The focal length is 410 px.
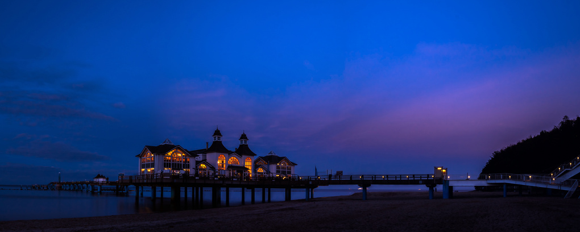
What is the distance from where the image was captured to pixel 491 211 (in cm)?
2066

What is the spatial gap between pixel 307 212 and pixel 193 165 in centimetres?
3437

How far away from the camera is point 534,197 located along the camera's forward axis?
32.7m

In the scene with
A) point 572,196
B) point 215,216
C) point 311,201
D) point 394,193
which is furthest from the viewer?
point 394,193

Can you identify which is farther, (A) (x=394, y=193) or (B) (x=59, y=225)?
(A) (x=394, y=193)

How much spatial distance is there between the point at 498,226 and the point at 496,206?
831 centimetres

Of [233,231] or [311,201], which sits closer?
[233,231]

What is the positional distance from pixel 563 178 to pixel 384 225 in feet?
81.2

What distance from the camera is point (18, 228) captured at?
19983mm

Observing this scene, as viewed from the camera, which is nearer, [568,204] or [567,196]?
[568,204]

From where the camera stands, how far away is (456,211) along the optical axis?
21.4 metres

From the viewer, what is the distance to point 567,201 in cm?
2366

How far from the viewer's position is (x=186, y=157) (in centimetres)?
5583

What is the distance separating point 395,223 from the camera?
1822 centimetres

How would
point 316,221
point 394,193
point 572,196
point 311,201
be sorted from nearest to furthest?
point 316,221
point 572,196
point 311,201
point 394,193

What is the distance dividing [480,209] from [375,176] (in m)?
21.4

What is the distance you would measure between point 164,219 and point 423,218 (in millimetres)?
14594

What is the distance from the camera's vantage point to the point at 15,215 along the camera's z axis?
34032mm

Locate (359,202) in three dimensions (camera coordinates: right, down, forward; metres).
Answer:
(6.18, 7.66, 36.20)

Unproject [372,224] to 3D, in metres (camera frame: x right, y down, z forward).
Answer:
(3.64, 4.84, 18.06)

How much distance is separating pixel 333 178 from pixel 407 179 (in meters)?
8.73

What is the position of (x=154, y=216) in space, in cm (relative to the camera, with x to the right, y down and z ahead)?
(-888, 663, 2705)

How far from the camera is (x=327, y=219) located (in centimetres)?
2072
